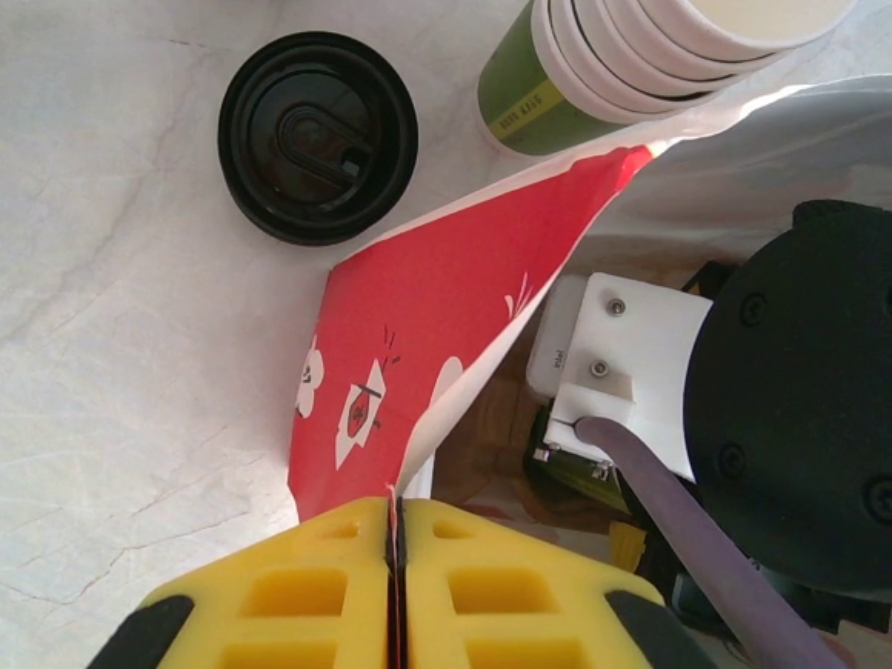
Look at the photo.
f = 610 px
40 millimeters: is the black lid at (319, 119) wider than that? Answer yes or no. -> Yes
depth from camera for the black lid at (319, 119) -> 280 millimeters
